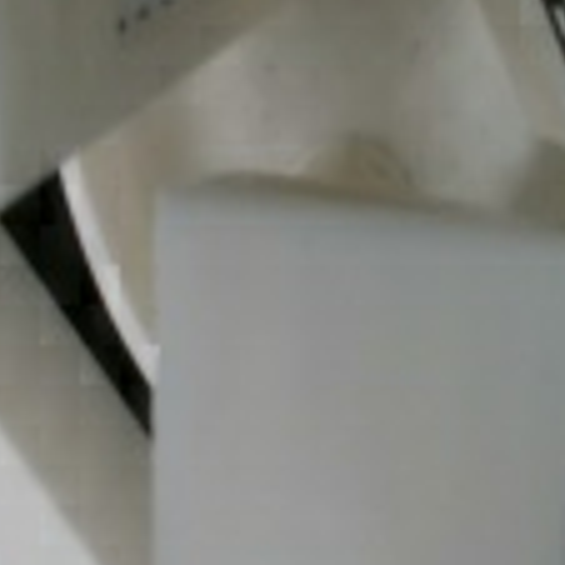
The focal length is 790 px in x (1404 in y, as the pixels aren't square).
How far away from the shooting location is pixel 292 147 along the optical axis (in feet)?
0.484

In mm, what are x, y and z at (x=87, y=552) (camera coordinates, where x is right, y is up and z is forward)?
(-36, -28, 146)

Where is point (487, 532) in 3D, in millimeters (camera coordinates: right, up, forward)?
(17, -12, 67)

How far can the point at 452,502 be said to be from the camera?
0.066 meters

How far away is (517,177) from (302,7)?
0.042m

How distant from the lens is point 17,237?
169 millimetres

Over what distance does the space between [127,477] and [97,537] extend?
0.015 meters

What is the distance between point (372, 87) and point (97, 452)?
69 mm

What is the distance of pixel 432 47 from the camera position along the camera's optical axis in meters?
0.140

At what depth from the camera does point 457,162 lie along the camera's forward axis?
14.3cm

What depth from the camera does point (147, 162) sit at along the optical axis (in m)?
0.151

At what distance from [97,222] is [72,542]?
0.036m

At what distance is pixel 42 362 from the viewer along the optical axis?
0.159 meters

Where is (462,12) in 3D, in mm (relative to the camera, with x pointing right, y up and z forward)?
(31, 27, 138)

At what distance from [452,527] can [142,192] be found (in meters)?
0.094

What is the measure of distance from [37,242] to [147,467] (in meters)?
0.036

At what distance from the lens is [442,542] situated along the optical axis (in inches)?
2.63

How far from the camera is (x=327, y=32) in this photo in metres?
0.142
